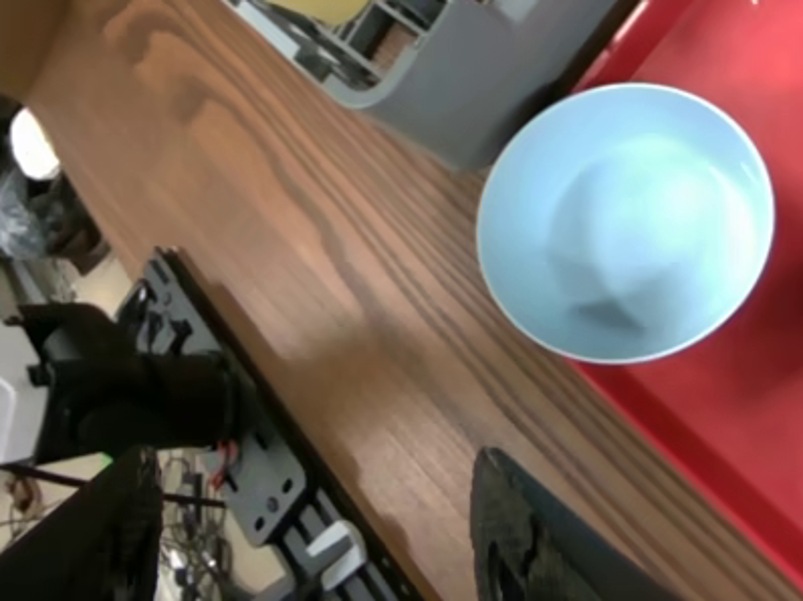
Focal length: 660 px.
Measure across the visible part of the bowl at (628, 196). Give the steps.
Physical size ≈ 11.8 cm
Edge pixels: (520, 328), (730, 119)
Size in pixels = √((730 - 520)² + (328 - 119)²) = 296 px
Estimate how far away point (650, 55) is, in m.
0.318
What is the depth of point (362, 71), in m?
0.426
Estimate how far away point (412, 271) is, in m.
0.394
